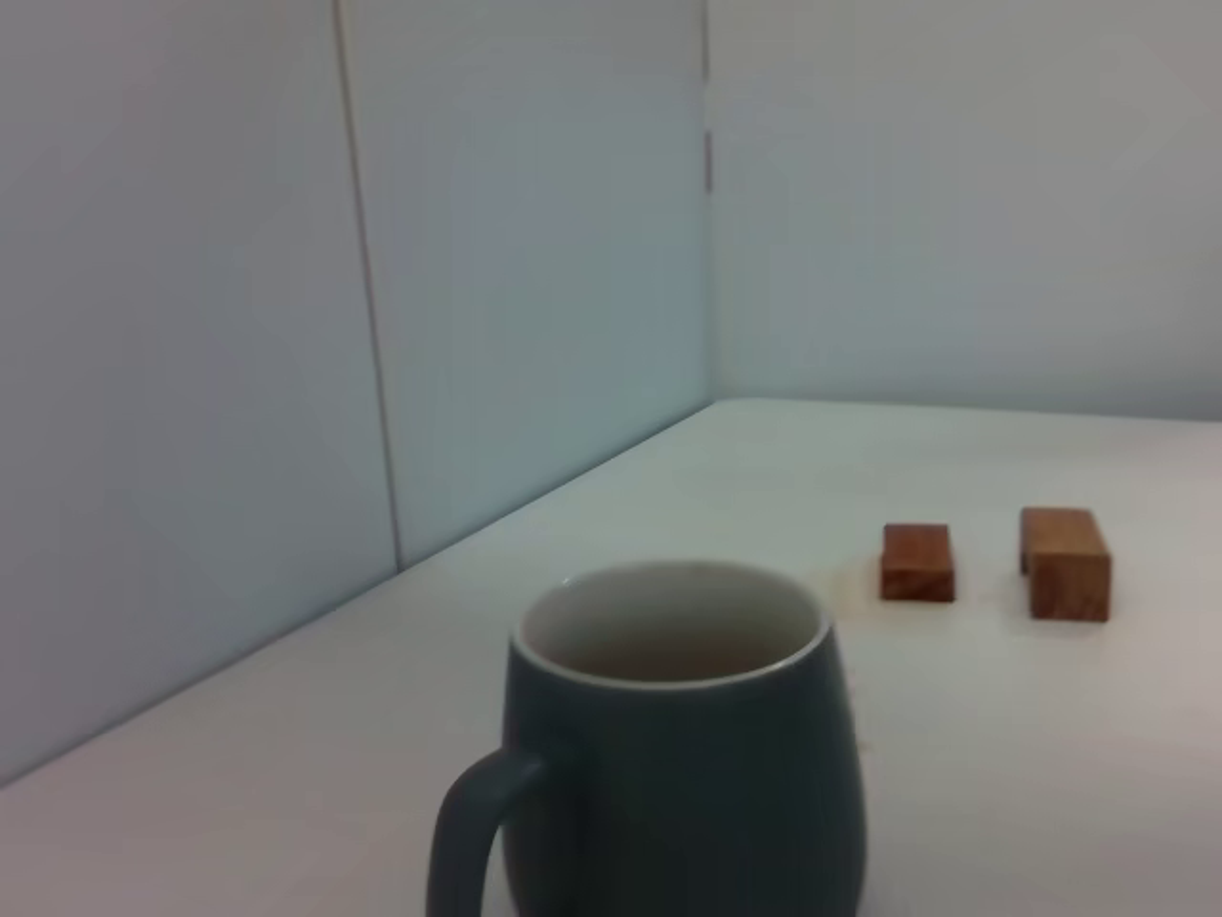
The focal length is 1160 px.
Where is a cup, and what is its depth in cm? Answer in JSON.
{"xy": [673, 774], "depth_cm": 24.6}
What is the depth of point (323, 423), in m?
0.513
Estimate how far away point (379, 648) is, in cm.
48.6
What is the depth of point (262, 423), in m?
0.482
